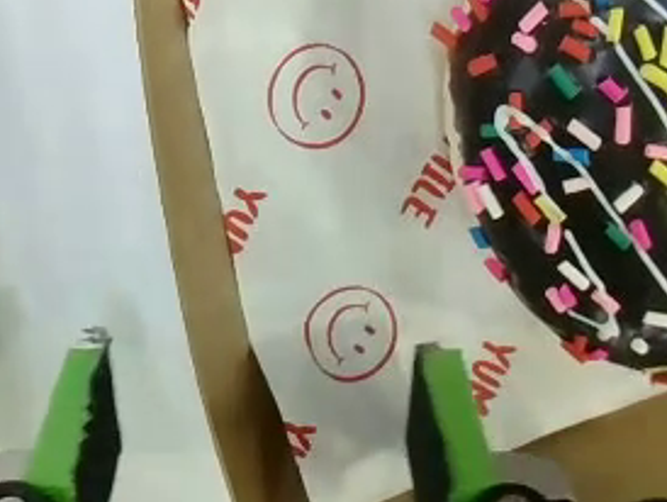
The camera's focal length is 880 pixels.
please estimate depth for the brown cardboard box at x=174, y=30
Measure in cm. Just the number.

13.0

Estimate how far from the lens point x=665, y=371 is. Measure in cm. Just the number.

14.3

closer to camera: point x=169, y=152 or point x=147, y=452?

point x=169, y=152

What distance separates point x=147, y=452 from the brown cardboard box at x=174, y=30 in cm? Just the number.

9.2

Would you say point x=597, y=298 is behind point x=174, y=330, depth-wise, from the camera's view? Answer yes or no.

No

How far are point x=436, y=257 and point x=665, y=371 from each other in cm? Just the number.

4.6

